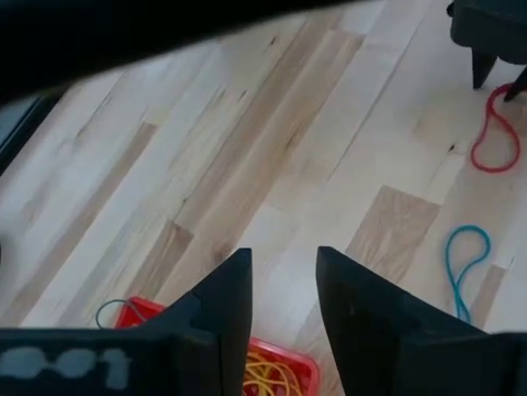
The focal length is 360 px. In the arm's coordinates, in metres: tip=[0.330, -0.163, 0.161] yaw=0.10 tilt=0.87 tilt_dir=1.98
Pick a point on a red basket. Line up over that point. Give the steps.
Red basket: at (302, 364)
Going straight down, the gripper lands at: (353, 330)
Offset right in the picture ≈ -0.034 m
Offset up in the picture ≈ -0.022 m
Picture right, in the arm's axes = (cos(yaw), sin(yaw)) = (cos(0.10), sin(0.10)) = (0.995, 0.100)
Picture up, in the arm's axes = (-sin(yaw), cos(yaw)) = (-0.100, 0.995)
Move = offset right × picture right + offset up × picture up = -0.034 × (0.995, 0.100) + (-0.022) × (-0.100, 0.995) = (-0.032, -0.025) m
Target = tip + move = (0.330, -0.163) + (-0.032, -0.025) = (0.298, -0.188) m
Distance to move = √((-0.032)² + (-0.025)²) = 0.041 m
Lined up before moving (within 0.02 m)? 0.041 ≥ 0.02, so no
